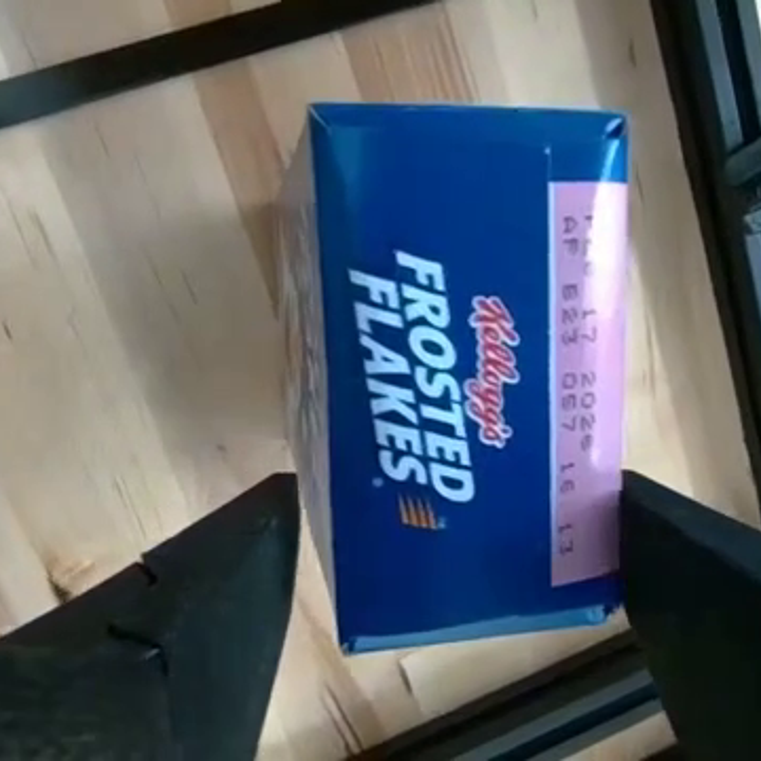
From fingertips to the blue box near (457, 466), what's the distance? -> approx 2.2 cm
